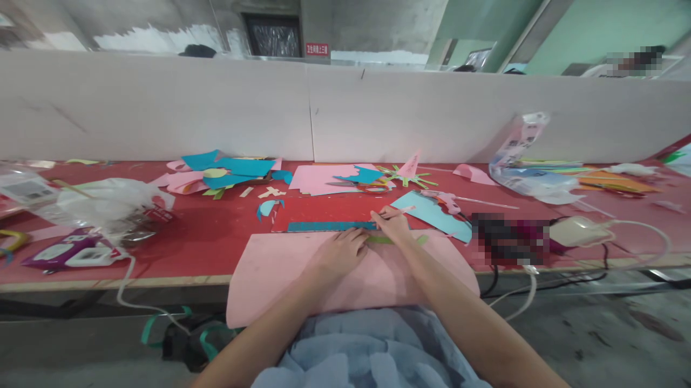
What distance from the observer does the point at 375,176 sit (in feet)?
2.082

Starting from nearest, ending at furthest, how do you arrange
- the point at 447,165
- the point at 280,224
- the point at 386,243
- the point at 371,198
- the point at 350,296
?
1. the point at 350,296
2. the point at 386,243
3. the point at 280,224
4. the point at 371,198
5. the point at 447,165

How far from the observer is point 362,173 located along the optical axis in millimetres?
652

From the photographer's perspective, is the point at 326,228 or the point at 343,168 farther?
the point at 343,168

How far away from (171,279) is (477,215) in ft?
2.214

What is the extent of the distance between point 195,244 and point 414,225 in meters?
0.503

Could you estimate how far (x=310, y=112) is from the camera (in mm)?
579

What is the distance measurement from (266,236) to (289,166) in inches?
16.87

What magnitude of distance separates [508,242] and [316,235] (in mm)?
449

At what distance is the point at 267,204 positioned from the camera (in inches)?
18.65

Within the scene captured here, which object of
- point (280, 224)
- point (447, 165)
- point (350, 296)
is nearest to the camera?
point (350, 296)

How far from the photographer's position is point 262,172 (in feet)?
2.005

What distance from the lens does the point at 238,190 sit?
0.548 meters

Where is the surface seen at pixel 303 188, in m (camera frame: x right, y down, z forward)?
(-0.114, -0.023, 0.562)

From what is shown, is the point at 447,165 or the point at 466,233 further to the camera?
the point at 447,165

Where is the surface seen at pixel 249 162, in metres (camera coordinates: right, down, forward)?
(-0.347, -0.163, 0.665)

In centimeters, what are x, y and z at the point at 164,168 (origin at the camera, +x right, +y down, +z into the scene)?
(-68.3, -12.9, 66.8)

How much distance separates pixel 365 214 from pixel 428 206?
20.4 centimetres

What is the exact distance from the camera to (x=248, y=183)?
22.56 inches

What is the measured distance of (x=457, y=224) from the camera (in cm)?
44.7

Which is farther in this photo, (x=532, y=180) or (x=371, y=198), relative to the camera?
(x=532, y=180)

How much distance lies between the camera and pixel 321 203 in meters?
0.492

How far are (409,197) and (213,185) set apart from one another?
24.19 inches
